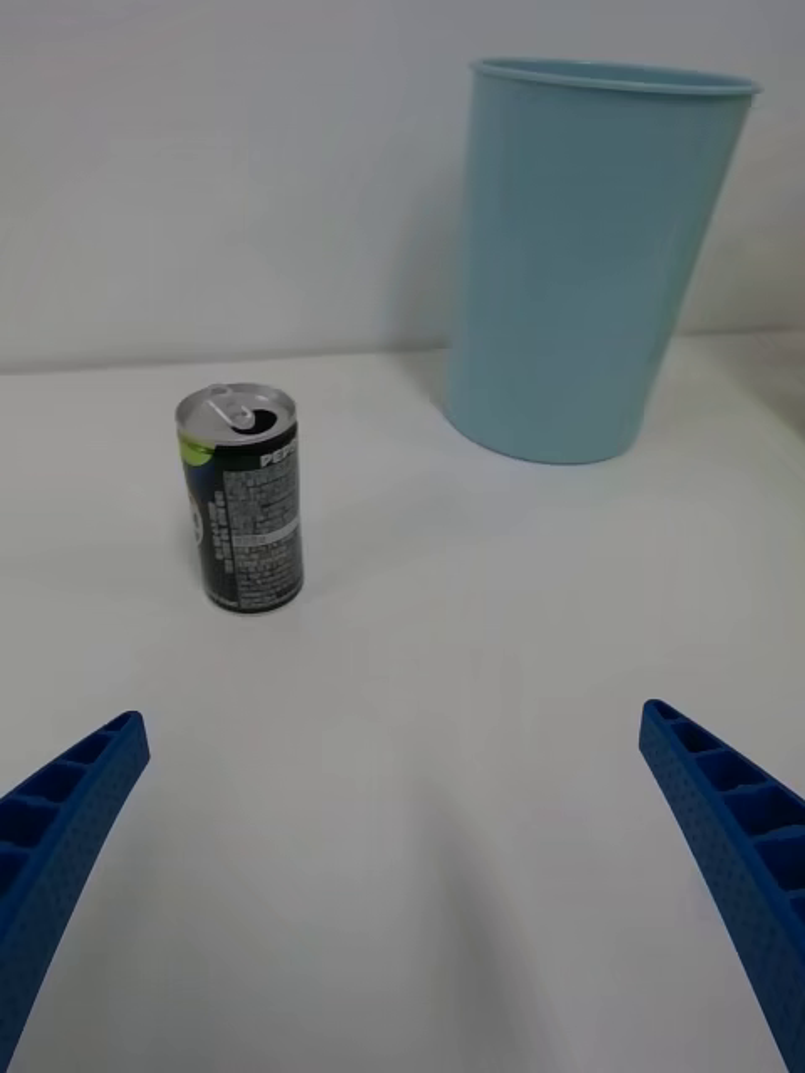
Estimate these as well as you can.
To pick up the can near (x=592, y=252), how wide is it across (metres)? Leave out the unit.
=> 0.146
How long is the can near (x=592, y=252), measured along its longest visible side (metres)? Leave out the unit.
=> 0.267
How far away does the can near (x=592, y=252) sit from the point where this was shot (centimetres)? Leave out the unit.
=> 37.4
